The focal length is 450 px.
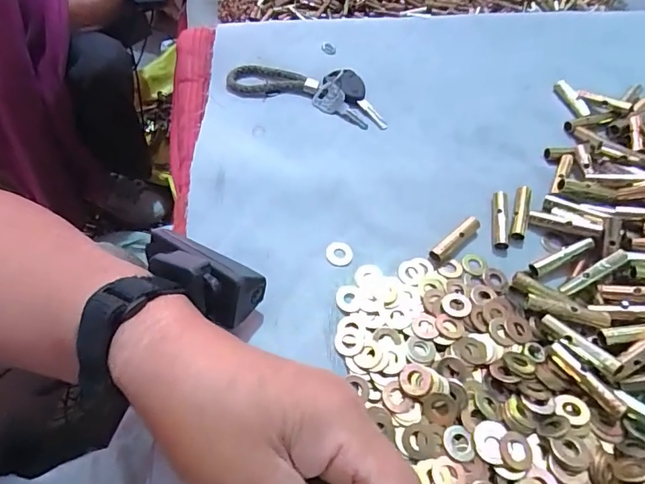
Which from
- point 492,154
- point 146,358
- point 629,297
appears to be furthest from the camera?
point 492,154

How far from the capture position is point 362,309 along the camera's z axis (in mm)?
277

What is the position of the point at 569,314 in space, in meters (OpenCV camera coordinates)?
(0.144, 0.041, 0.275)

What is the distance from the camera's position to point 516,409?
0.245 metres

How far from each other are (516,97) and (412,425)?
29.6 centimetres

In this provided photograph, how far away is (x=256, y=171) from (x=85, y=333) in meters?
0.165

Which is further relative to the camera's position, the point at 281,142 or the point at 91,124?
the point at 91,124

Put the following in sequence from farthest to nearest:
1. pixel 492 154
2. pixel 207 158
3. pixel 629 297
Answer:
pixel 492 154 > pixel 207 158 > pixel 629 297

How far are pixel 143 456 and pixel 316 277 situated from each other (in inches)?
6.72

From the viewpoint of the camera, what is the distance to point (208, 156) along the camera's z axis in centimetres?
32.2

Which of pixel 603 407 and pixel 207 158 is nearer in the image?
pixel 603 407

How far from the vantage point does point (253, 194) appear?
0.311 m

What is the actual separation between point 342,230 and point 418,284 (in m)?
0.061

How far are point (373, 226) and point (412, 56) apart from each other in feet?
0.640

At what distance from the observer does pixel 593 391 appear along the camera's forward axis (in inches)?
9.92

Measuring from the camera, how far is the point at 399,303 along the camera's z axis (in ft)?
0.923

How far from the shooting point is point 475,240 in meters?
0.313

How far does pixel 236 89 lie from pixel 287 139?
0.247ft

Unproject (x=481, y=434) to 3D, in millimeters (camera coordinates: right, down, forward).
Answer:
(80, 96, 239)

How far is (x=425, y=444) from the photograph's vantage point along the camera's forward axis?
24.0cm

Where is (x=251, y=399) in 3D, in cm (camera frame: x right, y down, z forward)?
(-2.7, 5.9, 17.4)

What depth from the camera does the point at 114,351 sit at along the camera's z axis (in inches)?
7.52

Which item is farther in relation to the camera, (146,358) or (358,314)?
(358,314)
